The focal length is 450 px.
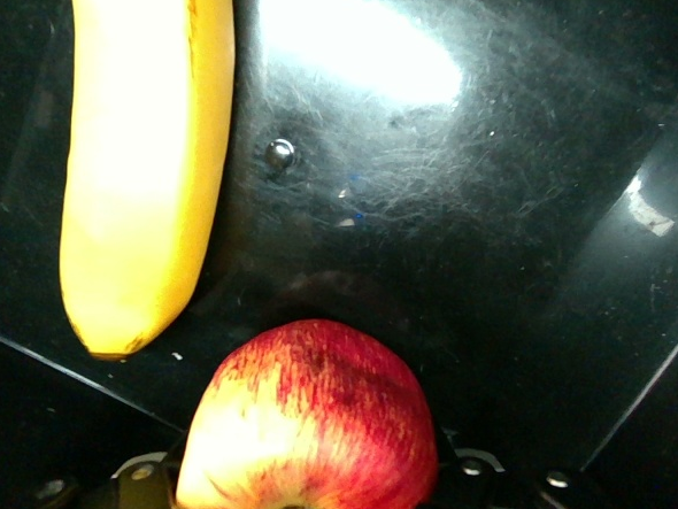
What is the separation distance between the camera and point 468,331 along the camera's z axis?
153mm

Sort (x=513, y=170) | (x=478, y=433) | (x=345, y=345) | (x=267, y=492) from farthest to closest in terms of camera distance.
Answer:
(x=478, y=433) > (x=513, y=170) > (x=345, y=345) > (x=267, y=492)

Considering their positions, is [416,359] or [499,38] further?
[416,359]

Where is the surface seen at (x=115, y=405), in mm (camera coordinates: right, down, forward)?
(-83, 56, 165)

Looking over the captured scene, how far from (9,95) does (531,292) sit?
18.5cm

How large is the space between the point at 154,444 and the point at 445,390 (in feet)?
0.344

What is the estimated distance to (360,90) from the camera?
13.8cm

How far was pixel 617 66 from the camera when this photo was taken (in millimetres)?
131

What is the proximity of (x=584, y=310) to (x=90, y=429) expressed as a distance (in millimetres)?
172

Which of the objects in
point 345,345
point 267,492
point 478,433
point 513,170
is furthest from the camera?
point 478,433

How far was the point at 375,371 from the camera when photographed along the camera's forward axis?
4.54 inches

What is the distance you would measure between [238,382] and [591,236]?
4.66 inches

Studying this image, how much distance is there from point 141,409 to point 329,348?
0.310ft

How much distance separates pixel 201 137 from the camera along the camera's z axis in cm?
11.6

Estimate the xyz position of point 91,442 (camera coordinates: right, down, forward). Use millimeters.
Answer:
(-81, 62, 146)

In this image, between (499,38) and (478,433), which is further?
(478,433)

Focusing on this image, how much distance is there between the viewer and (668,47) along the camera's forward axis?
0.129 meters

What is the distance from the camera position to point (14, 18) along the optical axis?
0.141 m

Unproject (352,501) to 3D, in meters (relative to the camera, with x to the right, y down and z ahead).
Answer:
(0.003, 0.052, 0.093)

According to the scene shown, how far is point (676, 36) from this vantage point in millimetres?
128

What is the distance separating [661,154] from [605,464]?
10.8cm

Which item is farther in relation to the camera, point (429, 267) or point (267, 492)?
point (429, 267)

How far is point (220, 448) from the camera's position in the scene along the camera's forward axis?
95 millimetres
